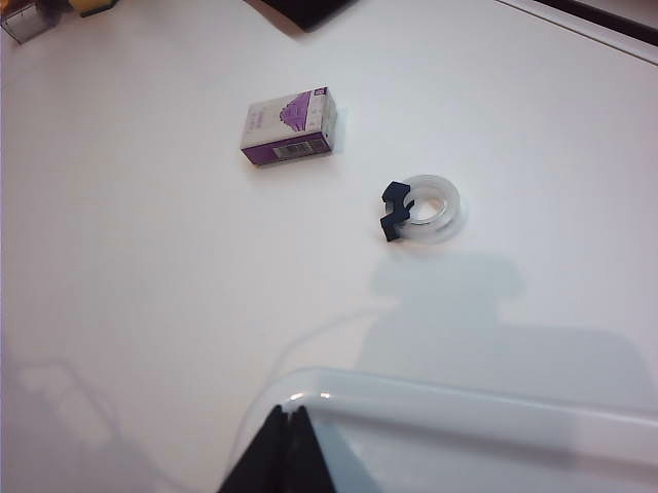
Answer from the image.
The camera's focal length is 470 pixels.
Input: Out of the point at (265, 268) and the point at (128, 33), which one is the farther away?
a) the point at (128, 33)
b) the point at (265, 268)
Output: a
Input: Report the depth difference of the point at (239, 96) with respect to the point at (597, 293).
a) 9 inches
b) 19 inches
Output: a
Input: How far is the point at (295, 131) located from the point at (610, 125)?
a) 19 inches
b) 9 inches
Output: b
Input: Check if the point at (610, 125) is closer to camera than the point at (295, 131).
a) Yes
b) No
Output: a
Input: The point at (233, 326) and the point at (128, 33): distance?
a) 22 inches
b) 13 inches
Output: a
